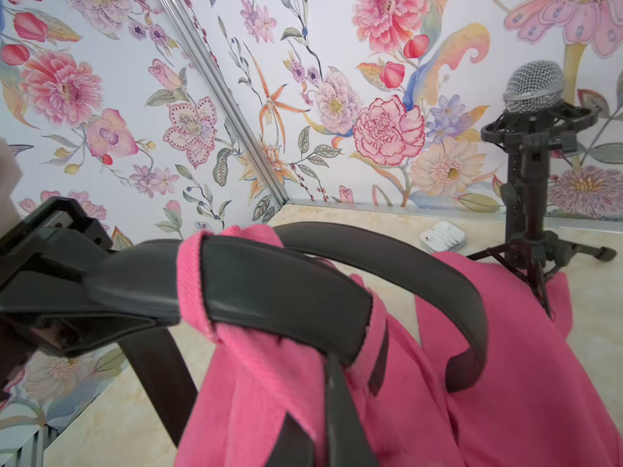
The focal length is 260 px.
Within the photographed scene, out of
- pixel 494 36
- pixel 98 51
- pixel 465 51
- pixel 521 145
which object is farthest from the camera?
pixel 98 51

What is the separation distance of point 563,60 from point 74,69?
79.2 cm

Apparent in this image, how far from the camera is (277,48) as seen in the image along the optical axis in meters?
0.57

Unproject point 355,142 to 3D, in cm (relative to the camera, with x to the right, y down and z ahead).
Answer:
(10.1, -19.4, 58.6)

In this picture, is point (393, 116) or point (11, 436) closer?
point (393, 116)

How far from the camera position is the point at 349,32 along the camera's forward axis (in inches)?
17.49

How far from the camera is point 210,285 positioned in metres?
0.09

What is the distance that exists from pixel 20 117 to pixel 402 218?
729mm

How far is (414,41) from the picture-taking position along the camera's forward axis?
384mm

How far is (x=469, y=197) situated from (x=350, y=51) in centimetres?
33.4

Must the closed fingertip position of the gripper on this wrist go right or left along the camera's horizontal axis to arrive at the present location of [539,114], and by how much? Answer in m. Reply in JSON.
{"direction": "right", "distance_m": 0.241}

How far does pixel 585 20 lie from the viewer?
26.2 centimetres

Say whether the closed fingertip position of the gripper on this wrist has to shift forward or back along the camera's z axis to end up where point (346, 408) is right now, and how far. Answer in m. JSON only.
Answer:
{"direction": "back", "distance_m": 0.030}

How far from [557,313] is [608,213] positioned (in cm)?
19.6

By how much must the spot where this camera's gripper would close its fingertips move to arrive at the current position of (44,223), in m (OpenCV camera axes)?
(-0.159, -0.052, 0.060)

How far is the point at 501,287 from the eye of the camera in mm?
315

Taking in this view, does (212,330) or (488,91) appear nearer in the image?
(212,330)

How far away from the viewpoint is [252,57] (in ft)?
2.06

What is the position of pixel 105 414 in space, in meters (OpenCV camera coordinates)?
(-0.377, 0.309, 0.505)

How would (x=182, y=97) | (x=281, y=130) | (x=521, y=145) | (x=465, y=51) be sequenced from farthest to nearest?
(x=281, y=130) → (x=182, y=97) → (x=465, y=51) → (x=521, y=145)

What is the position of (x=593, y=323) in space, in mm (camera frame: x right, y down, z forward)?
(306, 91, 275)

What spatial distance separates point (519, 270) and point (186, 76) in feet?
2.51

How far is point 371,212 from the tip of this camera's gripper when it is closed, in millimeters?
542

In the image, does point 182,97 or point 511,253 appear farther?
point 182,97

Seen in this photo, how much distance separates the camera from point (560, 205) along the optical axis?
1.268 ft

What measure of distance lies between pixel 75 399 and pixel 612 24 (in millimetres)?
1034

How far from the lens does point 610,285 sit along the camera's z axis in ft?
0.96
